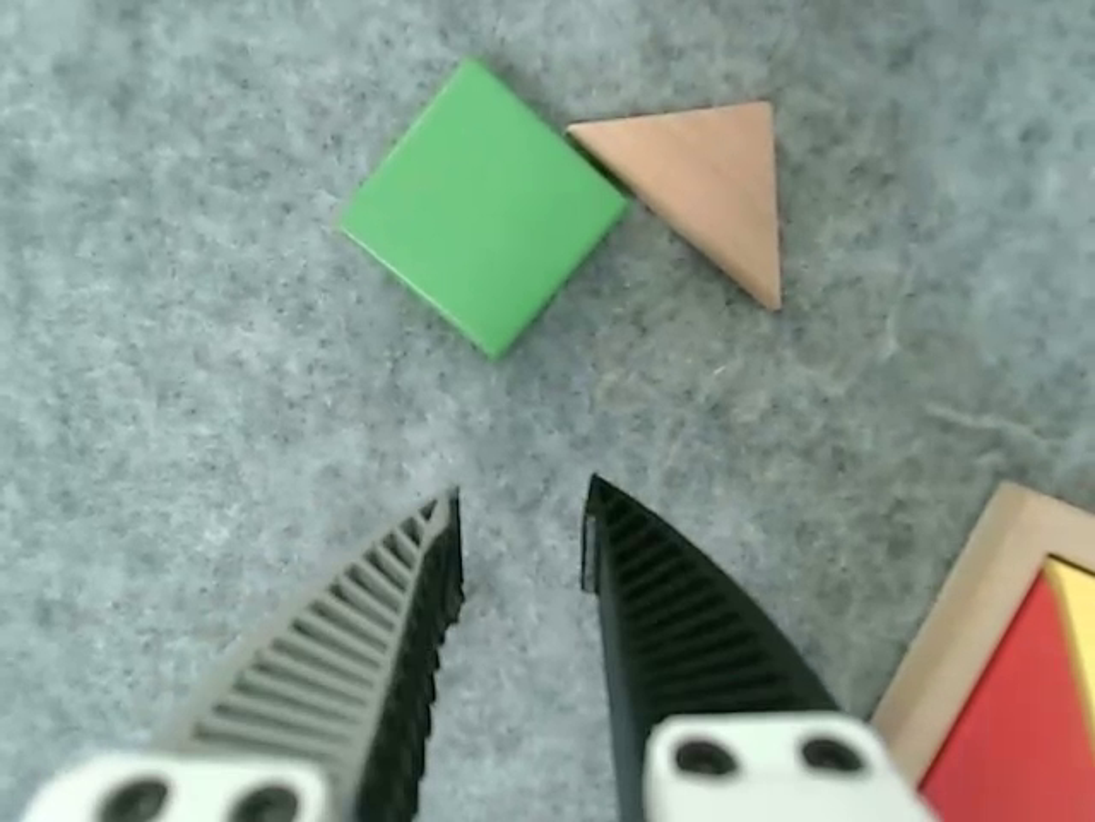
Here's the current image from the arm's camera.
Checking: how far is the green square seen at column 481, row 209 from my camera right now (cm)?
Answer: It's roughly 12.6 cm from the lens.
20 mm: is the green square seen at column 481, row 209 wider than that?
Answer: yes
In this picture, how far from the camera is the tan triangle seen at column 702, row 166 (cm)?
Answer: Roughly 13.0 cm.
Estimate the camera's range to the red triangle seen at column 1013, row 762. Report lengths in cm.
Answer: The depth is 15.6 cm.
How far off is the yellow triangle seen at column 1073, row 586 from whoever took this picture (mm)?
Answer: 148 mm, roughly.
